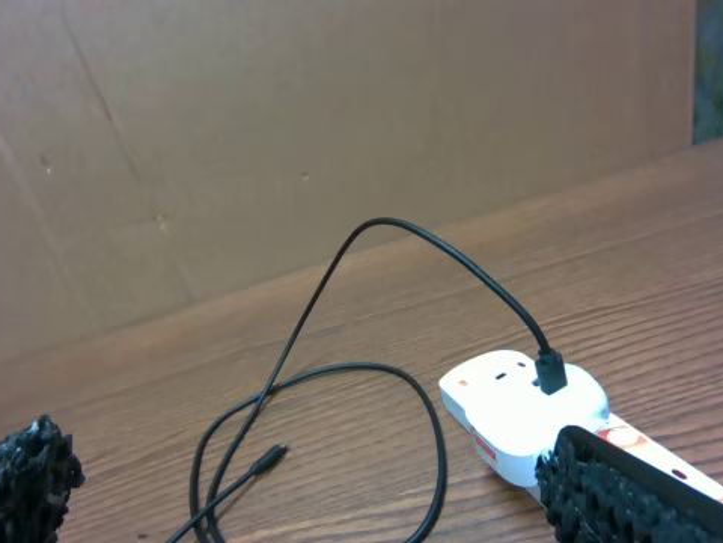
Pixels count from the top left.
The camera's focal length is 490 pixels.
The depth of the spot at column 187, row 148 is 0.57 metres.
The depth of the spot at column 198, row 516 is 0.32 metres.
The depth of the spot at column 342, row 193 is 0.62 metres.
